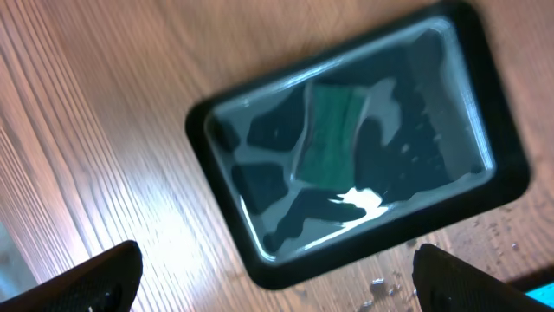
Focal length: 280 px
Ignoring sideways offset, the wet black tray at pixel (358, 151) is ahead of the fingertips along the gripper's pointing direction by 18.1cm.
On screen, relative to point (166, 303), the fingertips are higher.
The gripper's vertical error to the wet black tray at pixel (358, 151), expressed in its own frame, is 4.5cm down.
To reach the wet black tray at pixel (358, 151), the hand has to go right.
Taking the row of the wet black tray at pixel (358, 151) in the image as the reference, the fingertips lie below it.
